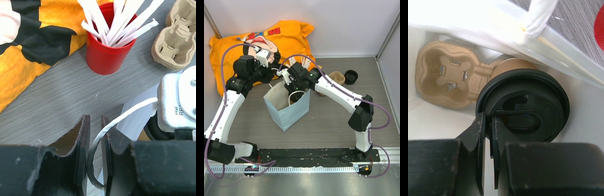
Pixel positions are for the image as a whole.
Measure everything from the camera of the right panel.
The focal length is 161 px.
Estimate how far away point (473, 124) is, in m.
0.11
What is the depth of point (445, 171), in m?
0.04
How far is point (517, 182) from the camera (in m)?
0.03
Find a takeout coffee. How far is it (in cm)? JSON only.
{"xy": [532, 98], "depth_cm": 13.4}
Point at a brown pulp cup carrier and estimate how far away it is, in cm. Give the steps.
Pixel: (445, 75)
Edges: (446, 107), (463, 47)
Span in the image = √((463 − 446)² + (107 − 47)²) = 62 px
Physical span ≈ 11.0 cm
Depth = focal length × physical span / span in the image = 161 × 11.0 / 62 = 28.6 cm
